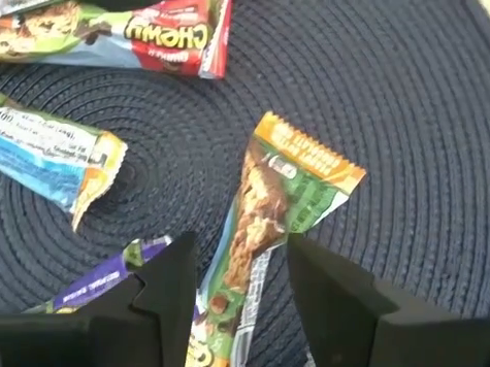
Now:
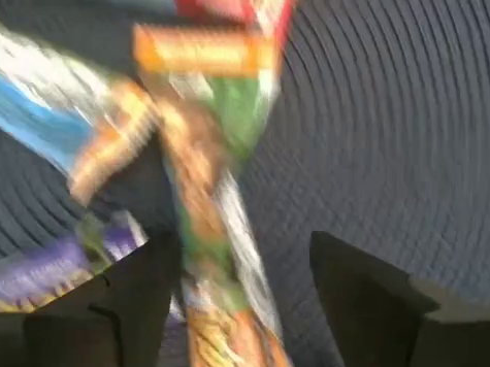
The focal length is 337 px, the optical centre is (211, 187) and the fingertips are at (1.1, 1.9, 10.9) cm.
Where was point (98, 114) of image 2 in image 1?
[88, 162]
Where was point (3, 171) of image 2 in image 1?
[24, 219]
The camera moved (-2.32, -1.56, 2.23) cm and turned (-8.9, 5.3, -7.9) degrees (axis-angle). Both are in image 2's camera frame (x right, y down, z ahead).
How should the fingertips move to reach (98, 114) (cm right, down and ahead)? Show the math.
In image 1: (88, 162)
Lens distortion: small
Corrected for the turn = (88, 162) rotated by (8.9, -5.3, 7.9) degrees = (56, 86)
Shift in x = 56 - 98 = -42 px
Pixels from centre = 56 - 211 = -155 px
Depth = (focal length * move right - pixels from centre * move ahead) / shift = (337 * (-2.32) - (-155) * 2.23) / (-42) = (-781.84 - (-345.65)) / (-42) = -436.19 / (-42) = 10.4 cm
Right of the camera = (x - centre x) * depth / focal length = (98 - 211) * 10.4 / 337 = -3.5 cm
Down from the camera = (y - centre y) * depth / focal length = (114 - 187) * 10.4 / 337 = -2.3 cm
From the fingertips = (right, down, depth) - fingertips = (-3.5, -2.3, 10.4) - (1.1, 1.9, 10.9) = (-4.6, -4.2, -0.5) cm
Would the fingertips close on that exact spot? no
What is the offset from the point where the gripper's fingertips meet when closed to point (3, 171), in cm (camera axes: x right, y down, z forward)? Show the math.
In image 1: (24, 219)
Lens distortion: small
Corrected for the turn = (24, 219) rotated by (8.9, -5.3, 7.9) degrees = (-19, 137)
Shift in y = 137 - 171 = -34 px
Pixels from centre = 137 - 187 = -50 px
Depth = (focal length * move down - pixels from centre * move ahead) / shift = (337 * (-1.56) - (-50) * 2.23) / (-34) = (-525.72 - (-111.5)) / (-34) = -414.22 / (-34) = 12.2 cm
Right of the camera = (x - centre x) * depth / focal length = (3 - 211) * 12.2 / 337 = -7.5 cm
Down from the camera = (y - centre y) * depth / focal length = (171 - 187) * 12.2 / 337 = -0.6 cm
From the fingertips = (right, down, depth) - fingertips = (-7.5, -0.6, 12.2) - (1.1, 1.9, 10.9) = (-8.6, -2.5, 1.3) cm
Would the fingertips close on that exact spot? no
